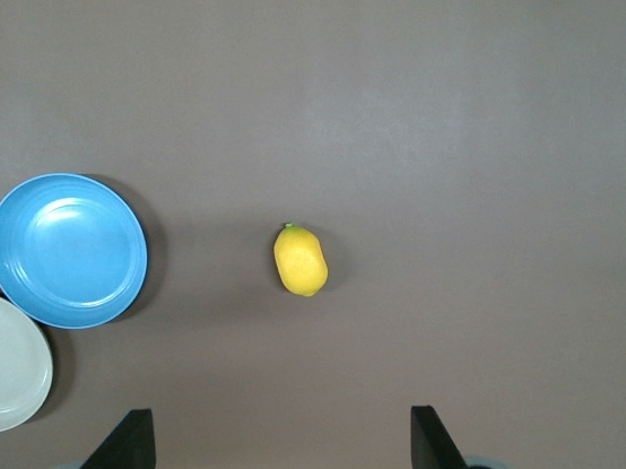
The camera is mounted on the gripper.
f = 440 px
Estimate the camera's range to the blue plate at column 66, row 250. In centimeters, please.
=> about 56.1 centimeters
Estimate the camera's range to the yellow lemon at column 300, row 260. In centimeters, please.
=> about 51.1 centimeters
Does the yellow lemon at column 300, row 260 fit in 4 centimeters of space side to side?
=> no
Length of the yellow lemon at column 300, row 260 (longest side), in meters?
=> about 0.095 meters
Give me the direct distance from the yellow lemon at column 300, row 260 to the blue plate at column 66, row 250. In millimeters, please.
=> about 308 millimeters
